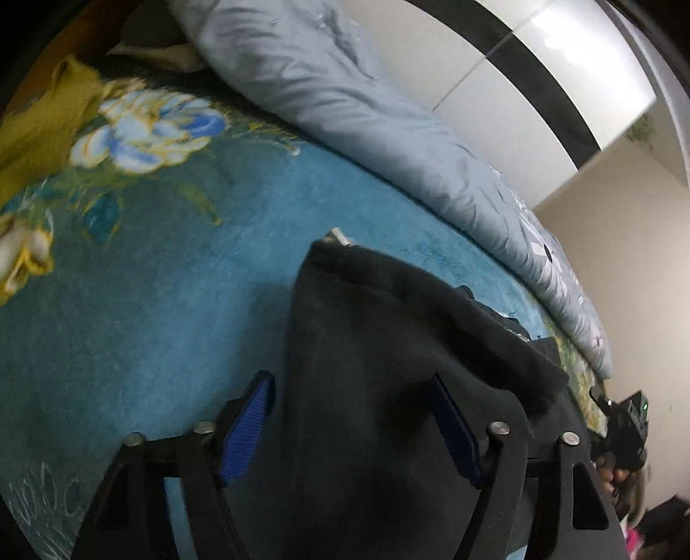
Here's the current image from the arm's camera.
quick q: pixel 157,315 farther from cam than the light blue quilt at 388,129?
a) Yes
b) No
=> b)
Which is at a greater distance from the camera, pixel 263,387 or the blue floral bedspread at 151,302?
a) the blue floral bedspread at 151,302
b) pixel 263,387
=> a)
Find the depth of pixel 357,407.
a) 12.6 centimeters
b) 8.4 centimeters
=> a)
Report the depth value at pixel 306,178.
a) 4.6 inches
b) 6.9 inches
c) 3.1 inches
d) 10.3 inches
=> d)
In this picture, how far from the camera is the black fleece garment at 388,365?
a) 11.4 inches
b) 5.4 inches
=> b)
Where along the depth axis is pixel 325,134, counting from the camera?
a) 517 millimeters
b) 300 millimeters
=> b)
